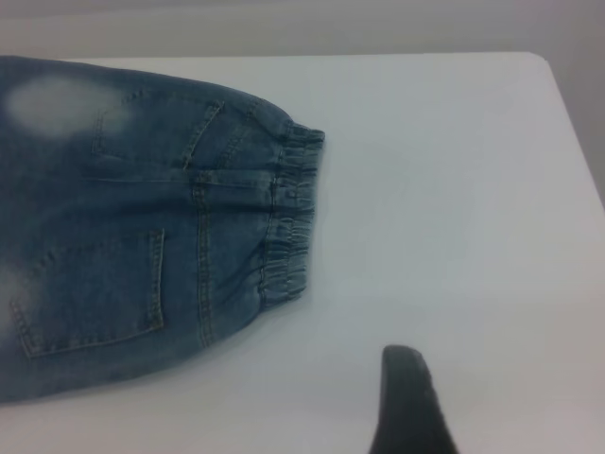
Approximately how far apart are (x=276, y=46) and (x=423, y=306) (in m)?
0.431

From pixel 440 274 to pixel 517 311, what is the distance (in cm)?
6.8

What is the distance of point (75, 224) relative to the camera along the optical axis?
529mm

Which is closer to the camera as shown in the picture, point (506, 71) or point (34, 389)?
point (34, 389)

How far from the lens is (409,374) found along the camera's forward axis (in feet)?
0.360

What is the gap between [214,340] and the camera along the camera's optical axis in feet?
1.514

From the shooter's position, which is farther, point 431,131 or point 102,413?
point 431,131

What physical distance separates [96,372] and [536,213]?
405 mm

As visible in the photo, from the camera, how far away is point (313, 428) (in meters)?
0.427

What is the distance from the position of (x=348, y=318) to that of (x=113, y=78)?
388mm

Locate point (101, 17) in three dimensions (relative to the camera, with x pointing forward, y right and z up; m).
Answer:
(0.740, -0.251, 0.275)

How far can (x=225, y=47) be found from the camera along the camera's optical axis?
76.0 centimetres

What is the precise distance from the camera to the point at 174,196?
54.2cm

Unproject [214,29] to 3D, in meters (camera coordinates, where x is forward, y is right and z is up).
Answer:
(0.741, -0.108, 0.260)

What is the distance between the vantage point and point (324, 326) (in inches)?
18.71

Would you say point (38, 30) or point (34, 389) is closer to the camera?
point (34, 389)

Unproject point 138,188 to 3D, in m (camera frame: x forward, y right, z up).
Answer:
(0.546, -0.151, 0.042)

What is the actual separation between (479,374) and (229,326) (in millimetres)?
199

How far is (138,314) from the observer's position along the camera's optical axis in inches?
18.91

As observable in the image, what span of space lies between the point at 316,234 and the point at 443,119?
20.3 cm

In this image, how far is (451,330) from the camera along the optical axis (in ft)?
1.531
